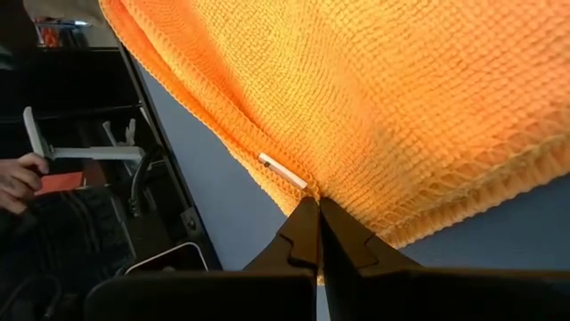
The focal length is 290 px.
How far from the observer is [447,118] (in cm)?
7.6

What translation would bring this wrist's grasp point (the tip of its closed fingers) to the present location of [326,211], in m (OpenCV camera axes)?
(0.002, -0.003, -0.018)

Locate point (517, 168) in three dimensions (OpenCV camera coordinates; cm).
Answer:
(5.6, 0.2, 6.9)

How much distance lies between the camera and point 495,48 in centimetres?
6.7

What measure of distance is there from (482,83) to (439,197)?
0.102 ft

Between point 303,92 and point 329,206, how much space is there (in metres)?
0.042

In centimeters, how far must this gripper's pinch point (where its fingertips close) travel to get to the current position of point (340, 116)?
3.7

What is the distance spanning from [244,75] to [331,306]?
0.302ft

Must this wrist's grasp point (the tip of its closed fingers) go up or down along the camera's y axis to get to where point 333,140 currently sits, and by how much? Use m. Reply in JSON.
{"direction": "up", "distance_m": 0.026}

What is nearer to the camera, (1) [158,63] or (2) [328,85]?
(2) [328,85]

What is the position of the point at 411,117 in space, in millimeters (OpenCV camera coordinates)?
(35, -12, 80)

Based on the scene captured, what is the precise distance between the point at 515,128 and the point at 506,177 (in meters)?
0.012

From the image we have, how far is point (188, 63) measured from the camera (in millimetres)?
135

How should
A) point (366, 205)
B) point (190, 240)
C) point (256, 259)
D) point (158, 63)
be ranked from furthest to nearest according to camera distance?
point (190, 240)
point (158, 63)
point (366, 205)
point (256, 259)

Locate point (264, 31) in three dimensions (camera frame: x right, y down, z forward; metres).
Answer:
(-0.008, -0.050, 0.112)

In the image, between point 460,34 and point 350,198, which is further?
point 350,198

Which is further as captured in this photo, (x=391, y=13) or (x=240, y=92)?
(x=240, y=92)

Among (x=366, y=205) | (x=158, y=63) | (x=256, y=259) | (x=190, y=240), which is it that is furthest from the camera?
(x=190, y=240)

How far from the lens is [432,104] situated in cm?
7.7

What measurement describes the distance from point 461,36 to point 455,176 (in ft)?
0.116

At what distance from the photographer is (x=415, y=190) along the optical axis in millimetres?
83

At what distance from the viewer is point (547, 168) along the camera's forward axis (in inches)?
2.62

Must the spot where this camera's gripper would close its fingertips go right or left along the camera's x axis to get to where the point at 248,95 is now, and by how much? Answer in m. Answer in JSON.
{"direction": "left", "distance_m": 0.027}

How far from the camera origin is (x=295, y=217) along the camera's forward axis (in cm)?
8.6

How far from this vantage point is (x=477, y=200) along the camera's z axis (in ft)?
0.250

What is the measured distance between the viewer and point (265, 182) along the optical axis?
4.71 inches

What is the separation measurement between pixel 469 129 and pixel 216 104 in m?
0.098
